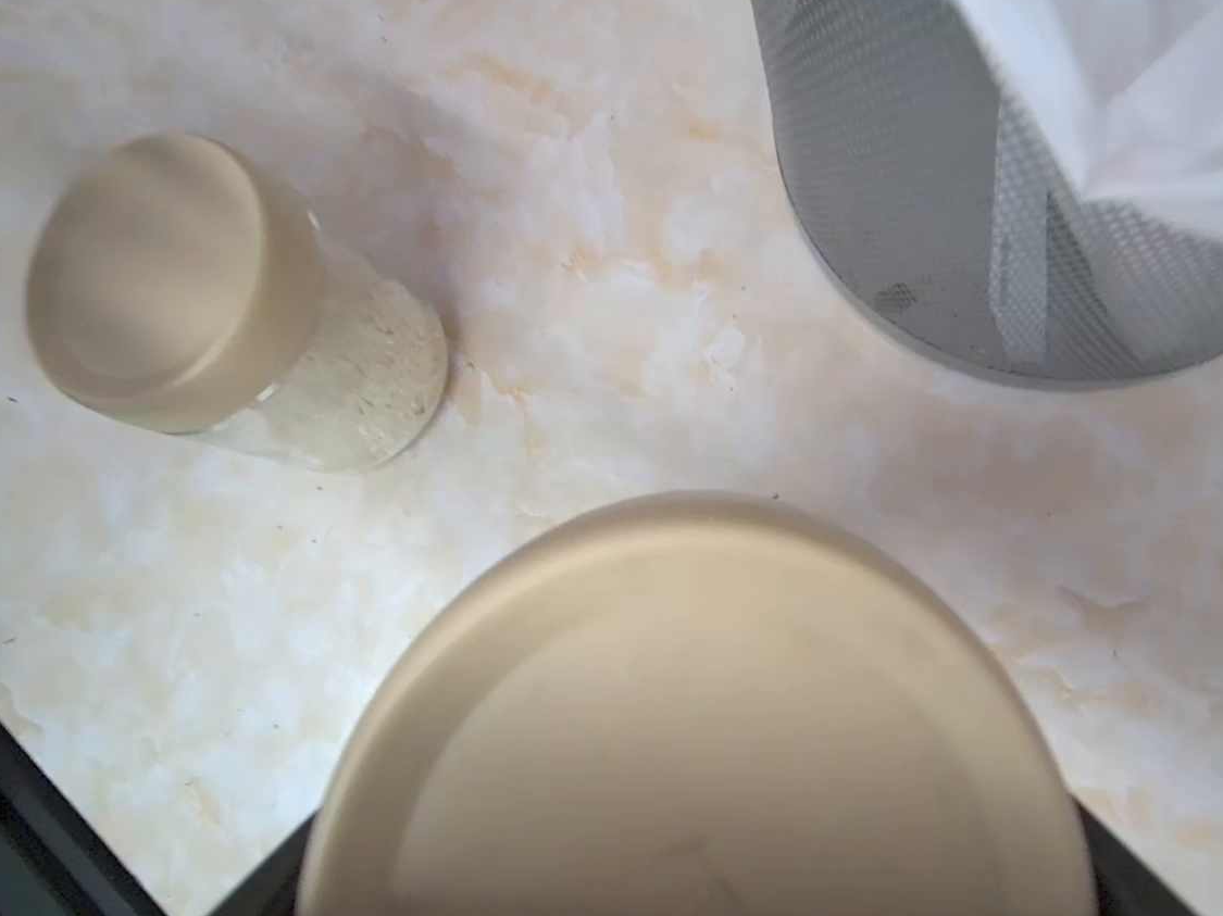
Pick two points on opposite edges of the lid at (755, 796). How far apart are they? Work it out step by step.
True span ≈ 7.5 cm
Endpoints: (325, 796), (1069, 796)
Span in the image = 1069 − 325 = 744 px
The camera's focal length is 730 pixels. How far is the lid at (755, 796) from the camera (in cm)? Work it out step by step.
Depth = focal length × true span ÷ span in the image = 730 × 7.5 ÷ 744 = 7.4 cm
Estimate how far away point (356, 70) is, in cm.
35.8
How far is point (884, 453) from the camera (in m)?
0.277
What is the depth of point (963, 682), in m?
0.074
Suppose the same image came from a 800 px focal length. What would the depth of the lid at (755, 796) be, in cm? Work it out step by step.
Depth = focal length × true span ÷ span in the image = 800 × 7.5 ÷ 744 = 8.1 cm
